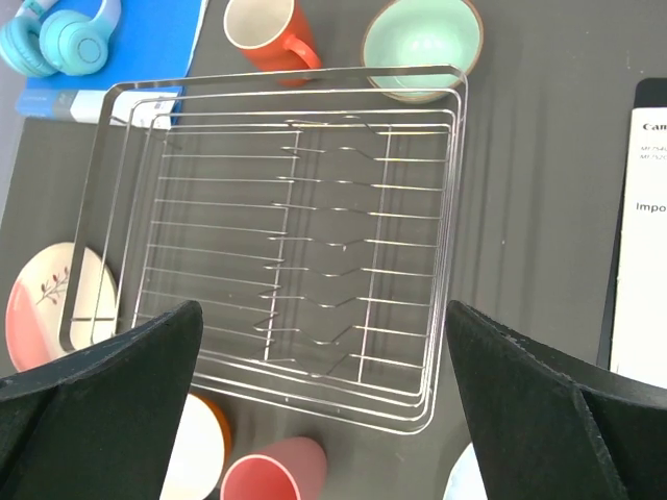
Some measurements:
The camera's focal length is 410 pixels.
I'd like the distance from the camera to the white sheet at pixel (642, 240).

0.373 m

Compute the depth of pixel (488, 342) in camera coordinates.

0.109 m

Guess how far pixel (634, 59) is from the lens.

0.400 m

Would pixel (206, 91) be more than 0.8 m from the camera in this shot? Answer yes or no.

no

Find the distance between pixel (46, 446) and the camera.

0.068 m

